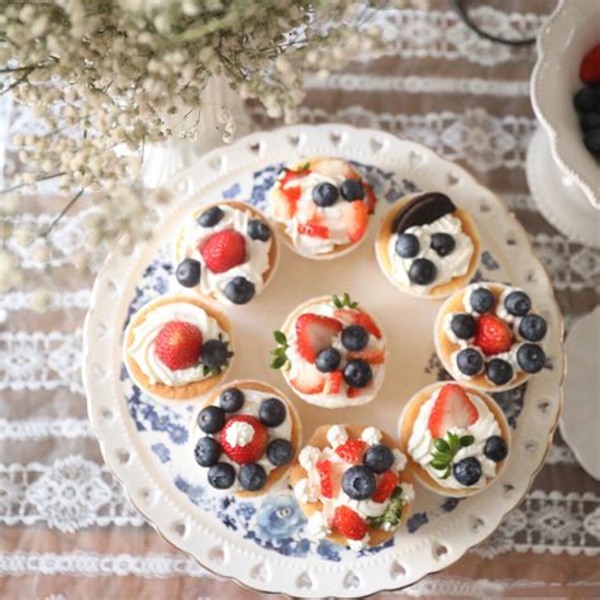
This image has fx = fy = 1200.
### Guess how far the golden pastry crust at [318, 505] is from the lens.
About 60.9 centimetres from the camera.

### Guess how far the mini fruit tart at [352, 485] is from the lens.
About 58.9 centimetres from the camera.

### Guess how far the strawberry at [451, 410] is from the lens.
About 60.6 centimetres from the camera.

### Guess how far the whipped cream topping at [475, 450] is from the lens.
About 60.5 centimetres from the camera.

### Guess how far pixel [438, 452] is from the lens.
About 59.9 centimetres from the camera.

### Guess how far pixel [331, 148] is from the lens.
About 65.9 centimetres from the camera.

